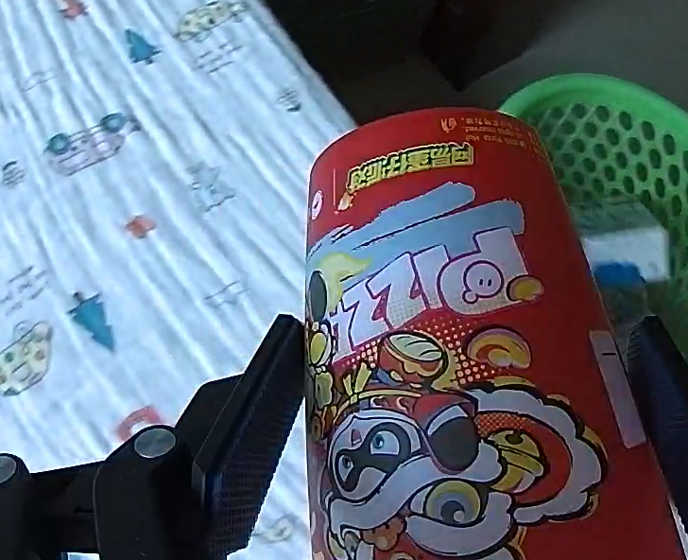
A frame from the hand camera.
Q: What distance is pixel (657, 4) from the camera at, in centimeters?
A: 178.2 centimeters
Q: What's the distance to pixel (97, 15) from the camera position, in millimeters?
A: 309 millimeters
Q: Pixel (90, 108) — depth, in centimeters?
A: 28.7 centimeters
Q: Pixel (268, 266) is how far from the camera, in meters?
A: 0.277 meters
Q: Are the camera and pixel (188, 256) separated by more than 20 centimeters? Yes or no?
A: yes
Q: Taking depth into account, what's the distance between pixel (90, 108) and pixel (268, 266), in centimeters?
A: 13.2 centimeters
